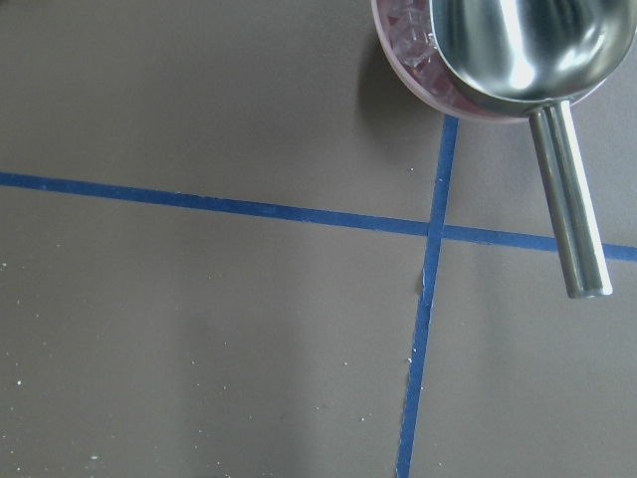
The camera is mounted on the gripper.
How far is the spot at pixel <246, 356> from where the picture was taken (cm)? Roughly is fine. Return JSON.
=> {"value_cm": 34}
depth of the spot at pixel <24, 211>
Use cm. Roughly is fine. Return JSON.
=> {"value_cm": 34}
How distant is the spot at pixel <37, 405> from the spot at pixel <585, 364> (cm)? Roughly is fine. Return JSON.
=> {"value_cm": 41}
how far away is the spot at pixel <622, 54> from the camera in this shot
Use cm. Roughly is fine. Return JSON.
=> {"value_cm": 22}
Tell me how far into the scene the spot at pixel <585, 364> sits, measured from the camera. Use cm. Roughly is fine. Return JSON.
=> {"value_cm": 33}
How far does the camera sit from the spot at pixel <138, 239> (cm)? Roughly is fine. Return JSON.
=> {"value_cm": 34}
Give the depth of the spot at pixel <13, 243> relative to the camera. Use cm. Roughly is fine. Return JSON.
=> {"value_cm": 34}
